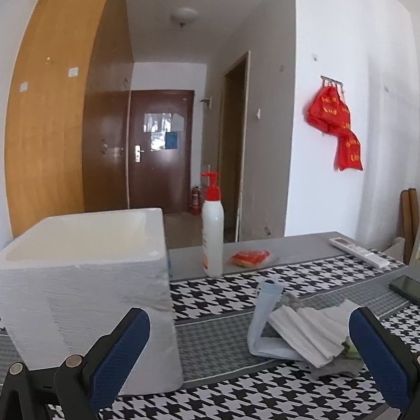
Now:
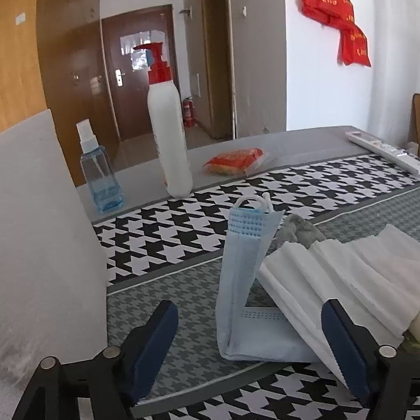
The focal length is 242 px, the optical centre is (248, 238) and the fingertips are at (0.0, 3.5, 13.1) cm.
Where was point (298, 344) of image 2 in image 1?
[290, 350]
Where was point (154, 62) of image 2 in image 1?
[209, 185]
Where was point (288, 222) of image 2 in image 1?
[285, 296]
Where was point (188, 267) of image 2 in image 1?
[225, 316]
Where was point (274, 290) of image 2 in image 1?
[278, 327]
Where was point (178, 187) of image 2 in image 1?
[214, 271]
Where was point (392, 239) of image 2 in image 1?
[347, 308]
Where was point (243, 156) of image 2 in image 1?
[256, 255]
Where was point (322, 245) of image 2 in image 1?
[303, 310]
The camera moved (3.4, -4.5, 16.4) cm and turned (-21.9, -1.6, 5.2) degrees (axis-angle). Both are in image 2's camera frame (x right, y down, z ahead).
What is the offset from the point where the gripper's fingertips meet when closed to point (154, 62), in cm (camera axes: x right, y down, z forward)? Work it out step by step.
Same point in image 1: (209, 185)
Lens distortion: too large to triangulate
Depth by eye ≈ 20.5 cm
Right of the camera ≈ -10.7 cm
Down from the camera ≈ -20.0 cm
From the fingertips = (right, down, depth) - fingertips = (-10.7, -20.0, 20.5) - (0.0, 3.5, 13.1) = (-10.7, -23.5, 7.4) cm
Is that point where the fingertips would close? no
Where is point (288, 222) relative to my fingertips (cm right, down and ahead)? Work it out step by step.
Same point in image 1: (285, 296)
Lens distortion: too large to triangulate
Depth by eye ≈ 20.9 cm
Right of the camera = (x - centre x) · depth / focal length = (288 - 248) · 20.9 / 242 = 3.5 cm
Down from the camera = (y - centre y) · depth / focal length = (222 - 238) · 20.9 / 242 = -1.4 cm
From the fingertips = (right, down, depth) - fingertips = (3.5, -1.4, 20.9) - (0.0, 3.5, 13.1) = (3.5, -4.9, 7.8) cm
Is that point where the fingertips would close? no
